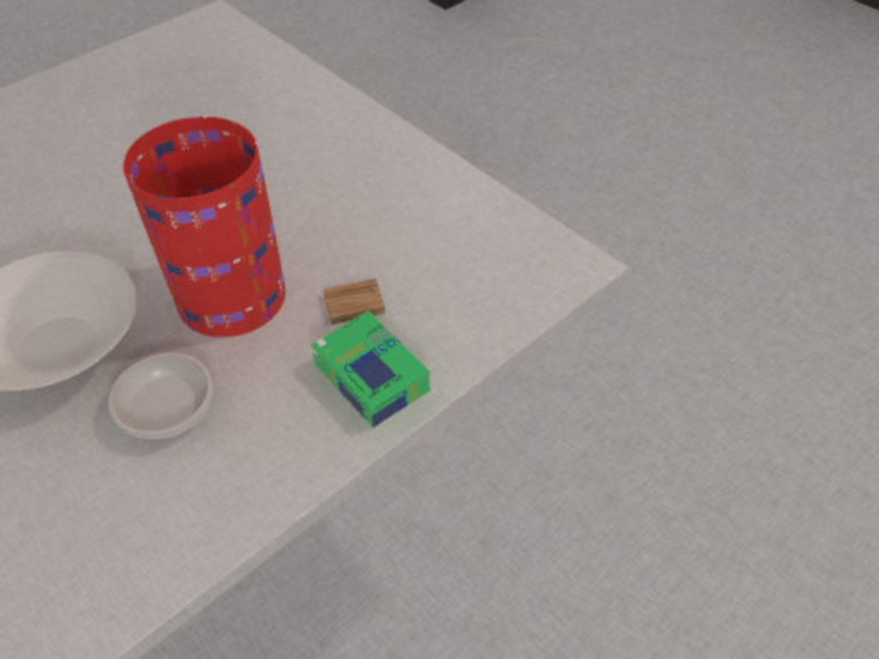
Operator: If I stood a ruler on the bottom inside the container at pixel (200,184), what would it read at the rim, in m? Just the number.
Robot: 0.215
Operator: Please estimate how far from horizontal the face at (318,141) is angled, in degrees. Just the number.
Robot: 0
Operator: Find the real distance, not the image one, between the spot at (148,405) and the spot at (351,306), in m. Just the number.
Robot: 0.259
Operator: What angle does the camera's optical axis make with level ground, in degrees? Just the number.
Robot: 49
